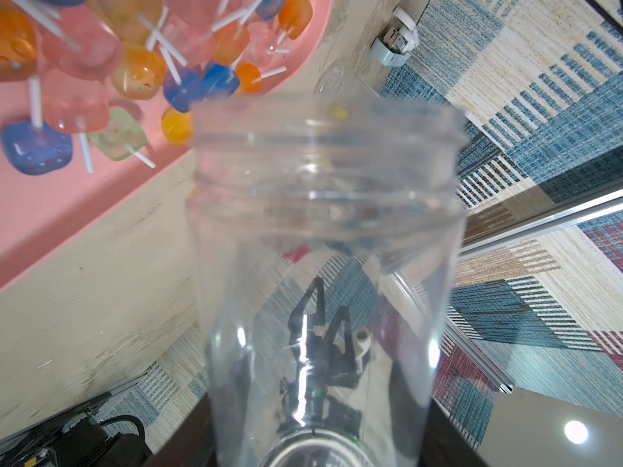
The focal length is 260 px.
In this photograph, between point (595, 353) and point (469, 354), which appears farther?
point (469, 354)

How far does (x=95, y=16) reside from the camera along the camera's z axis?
8.9cm

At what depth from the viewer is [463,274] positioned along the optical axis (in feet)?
2.46

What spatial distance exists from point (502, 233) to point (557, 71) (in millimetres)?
310

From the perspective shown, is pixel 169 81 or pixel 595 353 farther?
pixel 595 353

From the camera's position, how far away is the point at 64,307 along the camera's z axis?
0.21 metres

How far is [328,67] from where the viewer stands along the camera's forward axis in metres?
0.26

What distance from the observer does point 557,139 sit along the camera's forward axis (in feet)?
1.27

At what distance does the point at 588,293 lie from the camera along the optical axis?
521mm

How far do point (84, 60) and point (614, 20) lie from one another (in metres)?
0.50

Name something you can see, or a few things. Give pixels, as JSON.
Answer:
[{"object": "jar", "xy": [323, 242]}]

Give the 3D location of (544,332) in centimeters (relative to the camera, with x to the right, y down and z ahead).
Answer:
(62.6, 24.9, 68.4)

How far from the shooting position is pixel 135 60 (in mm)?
109

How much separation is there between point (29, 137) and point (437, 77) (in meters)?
0.53

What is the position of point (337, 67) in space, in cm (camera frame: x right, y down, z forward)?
(2.8, -16.6, 27.3)

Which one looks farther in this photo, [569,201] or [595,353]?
[595,353]

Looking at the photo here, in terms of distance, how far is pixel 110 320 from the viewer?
29.7 cm

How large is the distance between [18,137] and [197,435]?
117mm
